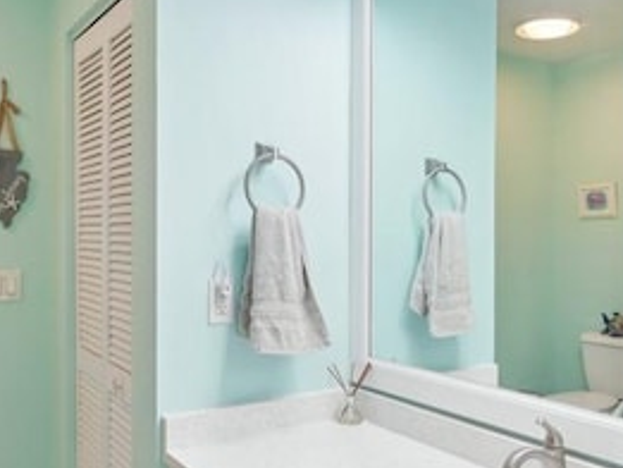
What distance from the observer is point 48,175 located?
8.63 feet

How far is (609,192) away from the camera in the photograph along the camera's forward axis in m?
1.26

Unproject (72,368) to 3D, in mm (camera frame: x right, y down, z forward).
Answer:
(-857, 495, 2524)

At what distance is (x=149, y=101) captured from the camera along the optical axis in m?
1.66

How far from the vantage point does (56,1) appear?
8.44ft

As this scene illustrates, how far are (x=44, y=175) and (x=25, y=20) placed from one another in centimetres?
58

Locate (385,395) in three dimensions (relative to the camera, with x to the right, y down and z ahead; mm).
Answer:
(210, 436, 1768)

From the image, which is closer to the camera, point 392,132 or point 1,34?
point 392,132

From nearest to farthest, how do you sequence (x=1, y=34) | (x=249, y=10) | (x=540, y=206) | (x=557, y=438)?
(x=557, y=438) < (x=540, y=206) < (x=249, y=10) < (x=1, y=34)

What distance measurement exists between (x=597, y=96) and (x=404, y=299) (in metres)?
0.75

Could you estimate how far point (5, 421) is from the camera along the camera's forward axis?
2.59m

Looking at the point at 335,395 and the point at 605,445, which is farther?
the point at 335,395

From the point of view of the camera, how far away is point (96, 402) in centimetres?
224

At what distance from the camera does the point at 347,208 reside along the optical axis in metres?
1.89

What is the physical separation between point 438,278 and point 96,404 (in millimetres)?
1240

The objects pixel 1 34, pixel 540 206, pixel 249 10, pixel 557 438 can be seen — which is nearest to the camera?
pixel 557 438

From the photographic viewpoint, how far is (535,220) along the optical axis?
1442 millimetres

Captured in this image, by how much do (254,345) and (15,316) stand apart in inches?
53.0

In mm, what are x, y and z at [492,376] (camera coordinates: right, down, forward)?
(436, 336, 1517)

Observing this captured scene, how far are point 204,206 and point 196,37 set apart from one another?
0.42 meters

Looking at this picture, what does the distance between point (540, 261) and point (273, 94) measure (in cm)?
82

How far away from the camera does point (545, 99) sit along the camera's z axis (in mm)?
1407

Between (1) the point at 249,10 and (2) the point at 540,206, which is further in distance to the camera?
(1) the point at 249,10
